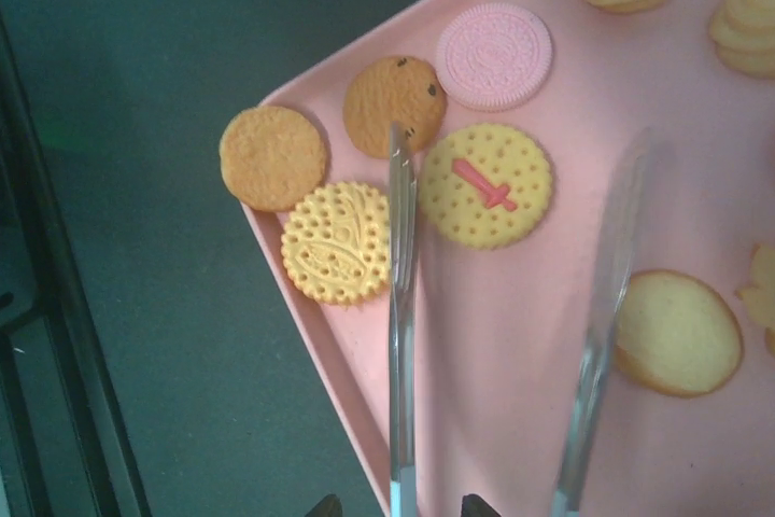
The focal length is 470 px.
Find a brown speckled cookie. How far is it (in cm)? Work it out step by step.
Position in the image: (396, 92)
Edge pixels: (344, 116), (445, 94)
Size in pixels = √((445 − 344)² + (116 − 94)²) = 103 px
True size ≈ 4.1 cm
Depth = focal length × true size / size in pixels = 470 × 4.1 / 103 = 18.7 cm
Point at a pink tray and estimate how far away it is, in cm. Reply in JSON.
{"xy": [742, 451], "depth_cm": 14.3}
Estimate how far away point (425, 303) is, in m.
0.172
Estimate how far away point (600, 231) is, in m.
0.164
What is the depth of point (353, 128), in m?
0.185
